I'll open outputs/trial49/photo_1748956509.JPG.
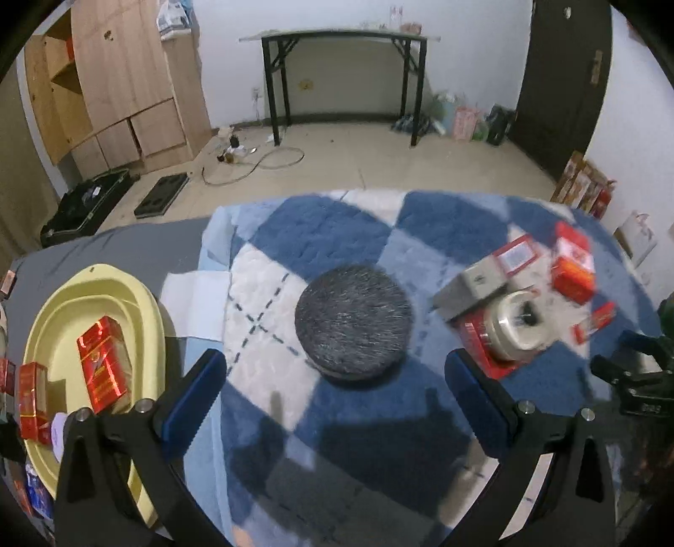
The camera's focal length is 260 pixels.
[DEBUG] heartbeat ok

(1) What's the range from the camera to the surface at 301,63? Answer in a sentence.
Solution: From the viewpoint of this photo, the surface at 301,63 is 125.6 cm away.
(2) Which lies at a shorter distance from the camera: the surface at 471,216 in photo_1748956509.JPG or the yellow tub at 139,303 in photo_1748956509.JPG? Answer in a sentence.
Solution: Comparing the surface at 471,216 in photo_1748956509.JPG with the yellow tub at 139,303 in photo_1748956509.JPG, the nearer to the camera is the yellow tub at 139,303 in photo_1748956509.JPG.
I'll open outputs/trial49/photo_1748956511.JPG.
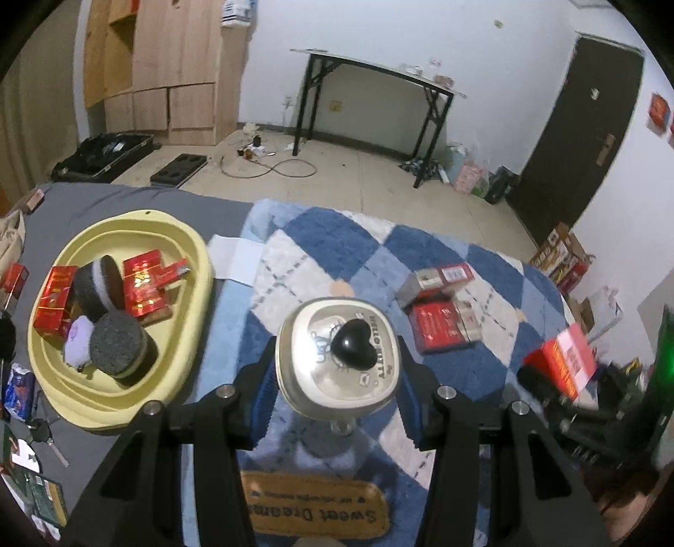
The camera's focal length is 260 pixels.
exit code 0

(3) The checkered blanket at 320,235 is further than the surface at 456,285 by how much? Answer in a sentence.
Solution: The range offset of the checkered blanket at 320,235 beyond the surface at 456,285 is 7.2 cm.
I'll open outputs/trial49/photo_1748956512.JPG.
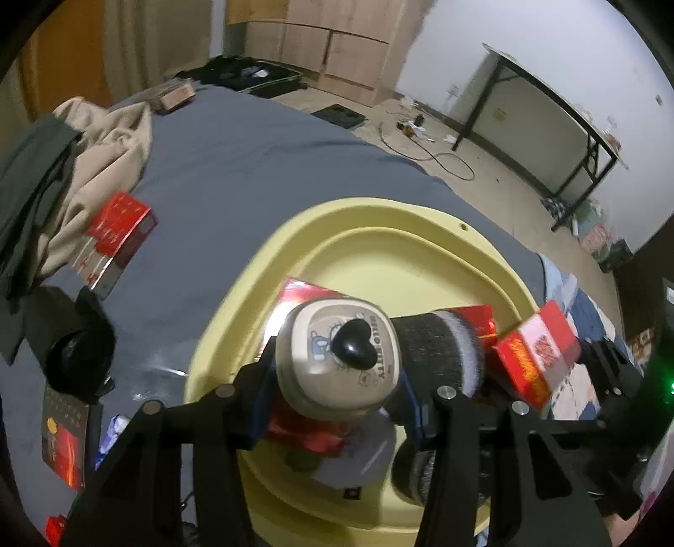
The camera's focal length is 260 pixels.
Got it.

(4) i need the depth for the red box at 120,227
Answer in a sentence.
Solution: From where the picture was taken, the red box at 120,227 is about 16.4 cm away.
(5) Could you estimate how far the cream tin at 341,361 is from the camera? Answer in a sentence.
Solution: From the lens, the cream tin at 341,361 is about 8.3 cm away.
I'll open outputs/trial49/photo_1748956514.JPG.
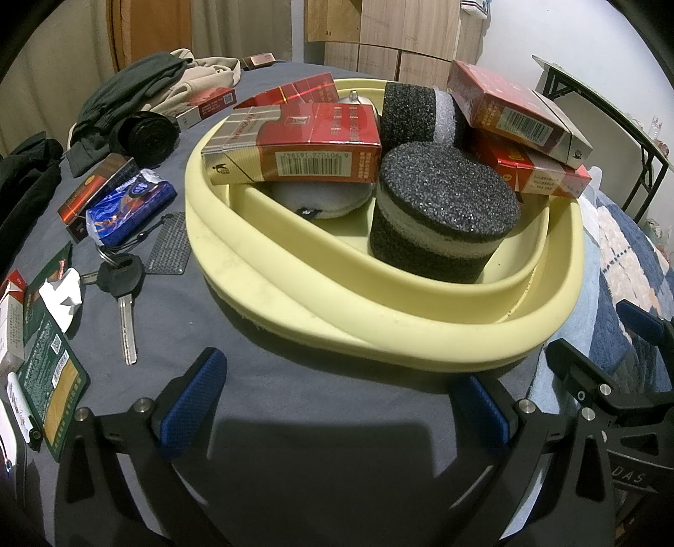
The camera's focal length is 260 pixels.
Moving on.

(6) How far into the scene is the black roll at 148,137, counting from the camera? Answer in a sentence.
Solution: The distance between the lens and the black roll at 148,137 is 17.4 cm.
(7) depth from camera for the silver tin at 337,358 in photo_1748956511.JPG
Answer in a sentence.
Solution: The distance from the camera to the silver tin at 337,358 in photo_1748956511.JPG comes out to 8.4 cm.
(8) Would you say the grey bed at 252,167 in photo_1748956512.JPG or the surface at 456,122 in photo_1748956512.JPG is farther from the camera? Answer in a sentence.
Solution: Out of the grey bed at 252,167 in photo_1748956512.JPG and the surface at 456,122 in photo_1748956512.JPG, the one further from the camera is the surface at 456,122 in photo_1748956512.JPG.
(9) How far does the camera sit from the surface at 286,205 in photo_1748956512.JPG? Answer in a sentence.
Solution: The image puts the surface at 286,205 in photo_1748956512.JPG at a depth of 21.8 cm.
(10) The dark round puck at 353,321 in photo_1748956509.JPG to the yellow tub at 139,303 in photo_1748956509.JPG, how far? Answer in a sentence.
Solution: As the crow flies, the dark round puck at 353,321 in photo_1748956509.JPG to the yellow tub at 139,303 in photo_1748956509.JPG is 17.6 cm.
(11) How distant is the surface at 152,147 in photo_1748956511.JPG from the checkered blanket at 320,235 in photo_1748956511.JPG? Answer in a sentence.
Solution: A string stretched from the checkered blanket at 320,235 in photo_1748956511.JPG to the surface at 152,147 in photo_1748956511.JPG would measure 176.0 cm.
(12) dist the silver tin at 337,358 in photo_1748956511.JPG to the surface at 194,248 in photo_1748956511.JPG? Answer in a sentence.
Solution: A string stretched from the silver tin at 337,358 in photo_1748956511.JPG to the surface at 194,248 in photo_1748956511.JPG would measure 25.0 cm.
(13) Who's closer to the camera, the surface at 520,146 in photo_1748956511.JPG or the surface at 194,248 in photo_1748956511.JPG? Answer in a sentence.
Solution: Of the surface at 194,248 in photo_1748956511.JPG and the surface at 520,146 in photo_1748956511.JPG, the one nearer the lens is the surface at 194,248 in photo_1748956511.JPG.
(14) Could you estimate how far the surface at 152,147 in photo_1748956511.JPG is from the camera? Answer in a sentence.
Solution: The z-distance from the camera to the surface at 152,147 in photo_1748956511.JPG is 130.1 cm.
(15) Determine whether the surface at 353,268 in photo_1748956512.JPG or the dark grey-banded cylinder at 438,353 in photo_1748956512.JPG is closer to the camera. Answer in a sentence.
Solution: Looking at the surface at 353,268 in photo_1748956512.JPG and the dark grey-banded cylinder at 438,353 in photo_1748956512.JPG, what sits nearer the lens is the dark grey-banded cylinder at 438,353 in photo_1748956512.JPG.
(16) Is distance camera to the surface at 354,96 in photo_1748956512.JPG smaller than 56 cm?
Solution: No
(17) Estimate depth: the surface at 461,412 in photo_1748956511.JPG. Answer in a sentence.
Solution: The surface at 461,412 in photo_1748956511.JPG appears at a camera distance of 6.2 cm.
